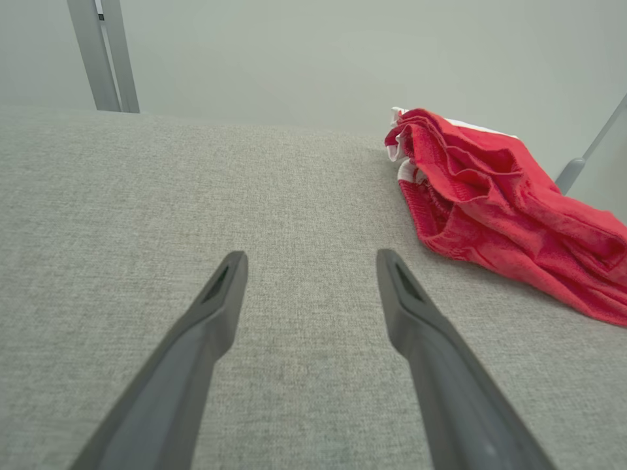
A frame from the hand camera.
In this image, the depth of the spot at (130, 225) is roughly 17.2 centimetres.
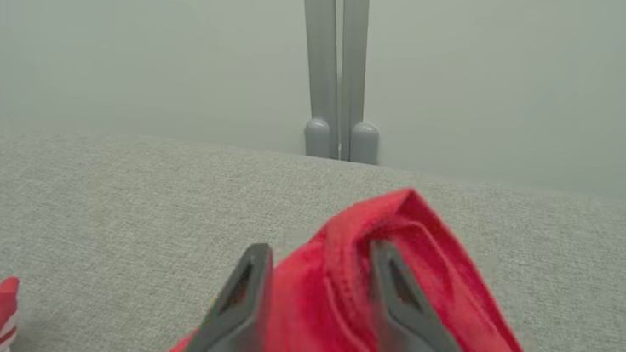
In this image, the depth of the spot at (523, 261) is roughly 22.7 centimetres.
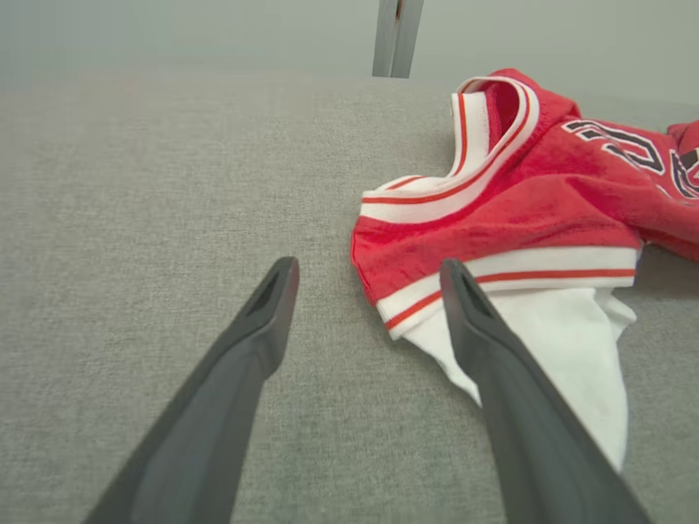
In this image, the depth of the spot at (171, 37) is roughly 60.1 centimetres.
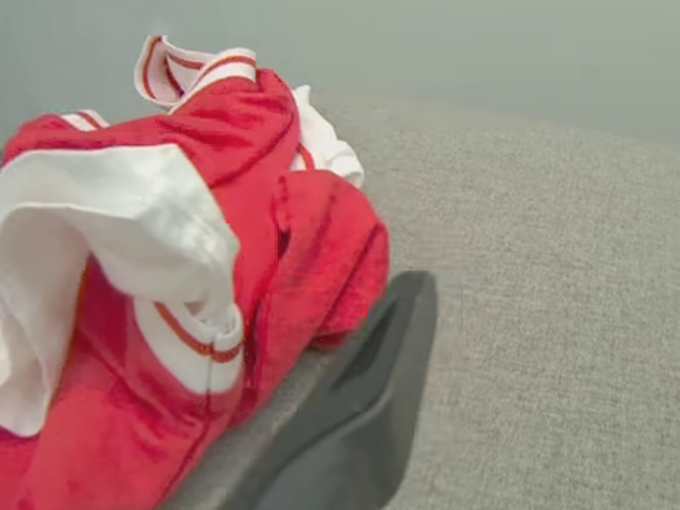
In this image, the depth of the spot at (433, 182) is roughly 33.3 centimetres.
